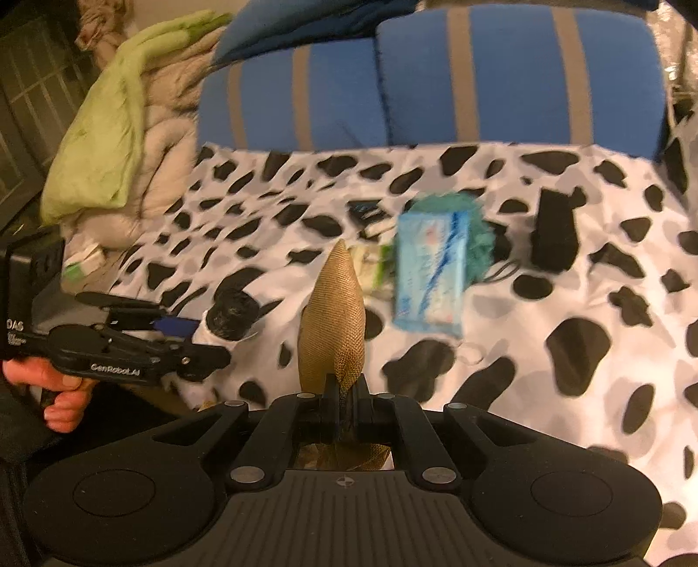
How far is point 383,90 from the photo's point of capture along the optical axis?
23.44 inches

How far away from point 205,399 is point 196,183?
24.86 inches

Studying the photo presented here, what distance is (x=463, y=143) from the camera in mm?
548

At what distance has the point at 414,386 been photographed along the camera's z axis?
0.297m

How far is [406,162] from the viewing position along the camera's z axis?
2.007ft

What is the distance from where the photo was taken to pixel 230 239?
2.014 ft

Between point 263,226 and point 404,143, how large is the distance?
34.6cm

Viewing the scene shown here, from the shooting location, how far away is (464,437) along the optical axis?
72 millimetres

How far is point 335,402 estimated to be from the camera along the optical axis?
0.333 ft

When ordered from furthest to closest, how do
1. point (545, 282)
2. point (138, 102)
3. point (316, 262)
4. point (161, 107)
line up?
point (161, 107) → point (138, 102) → point (316, 262) → point (545, 282)

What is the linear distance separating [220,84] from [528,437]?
1010 mm

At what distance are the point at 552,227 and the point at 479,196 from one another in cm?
21.6

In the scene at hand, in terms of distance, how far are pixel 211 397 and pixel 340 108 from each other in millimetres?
637

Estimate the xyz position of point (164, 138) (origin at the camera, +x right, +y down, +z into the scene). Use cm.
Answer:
(-51.8, -47.2, 74.7)

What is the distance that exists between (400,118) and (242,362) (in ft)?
1.853

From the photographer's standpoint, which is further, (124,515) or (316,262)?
(316,262)

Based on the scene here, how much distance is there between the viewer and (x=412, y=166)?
59.7 centimetres

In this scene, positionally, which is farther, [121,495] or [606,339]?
[606,339]

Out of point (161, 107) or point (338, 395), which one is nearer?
point (338, 395)

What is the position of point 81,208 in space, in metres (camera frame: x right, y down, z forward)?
(-0.701, -0.253, 0.632)

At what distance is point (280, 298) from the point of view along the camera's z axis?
17.34 inches

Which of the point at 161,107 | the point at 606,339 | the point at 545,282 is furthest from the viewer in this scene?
the point at 161,107

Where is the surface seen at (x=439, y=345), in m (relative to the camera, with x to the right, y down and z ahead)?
(0.094, 0.042, 0.316)
